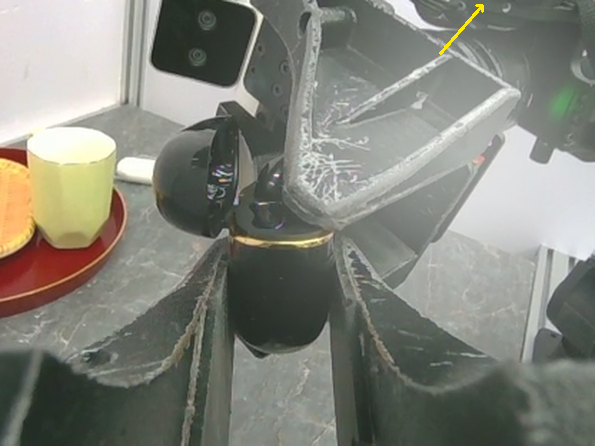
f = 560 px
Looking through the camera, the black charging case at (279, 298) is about 122 mm away.
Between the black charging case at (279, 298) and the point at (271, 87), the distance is 115 mm.
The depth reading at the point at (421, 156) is 134 mm.
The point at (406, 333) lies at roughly 90 mm from the camera.
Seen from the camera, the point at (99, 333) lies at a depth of 511 mm.
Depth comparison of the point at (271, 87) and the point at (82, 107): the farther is the point at (82, 107).
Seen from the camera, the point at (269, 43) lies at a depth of 210 mm.
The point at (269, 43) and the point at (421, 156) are 100 mm apart.
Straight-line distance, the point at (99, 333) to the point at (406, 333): 472 mm.
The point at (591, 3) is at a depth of 242 mm.
